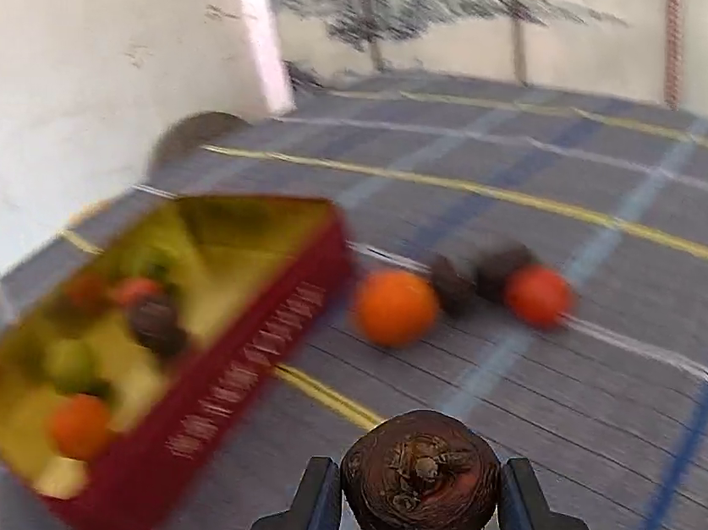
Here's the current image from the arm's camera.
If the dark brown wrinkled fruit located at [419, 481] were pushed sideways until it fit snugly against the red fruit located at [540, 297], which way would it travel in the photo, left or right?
Right

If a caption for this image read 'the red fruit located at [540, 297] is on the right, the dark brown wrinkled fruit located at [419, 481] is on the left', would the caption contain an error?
No

